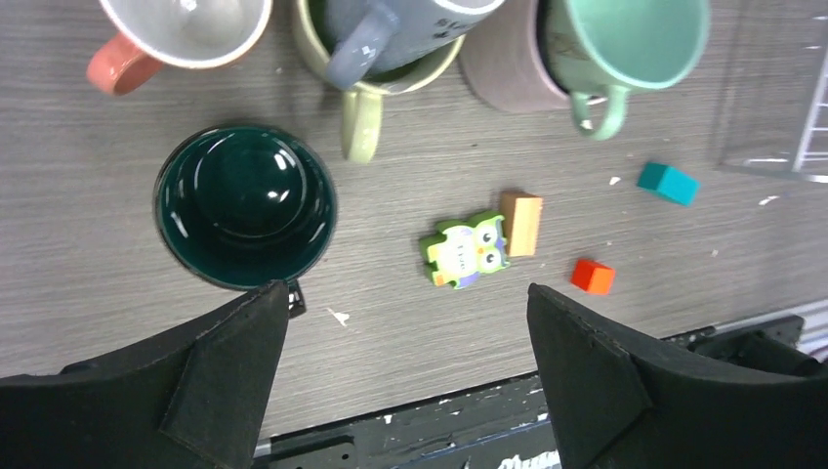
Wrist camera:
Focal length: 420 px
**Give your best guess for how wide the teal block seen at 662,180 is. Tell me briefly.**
2.9 cm

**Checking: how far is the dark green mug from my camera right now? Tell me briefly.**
28.7 cm, roughly.

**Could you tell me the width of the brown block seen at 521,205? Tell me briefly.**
It's about 2.8 cm across.

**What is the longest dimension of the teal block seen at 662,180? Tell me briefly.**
Maybe 5.5 cm.

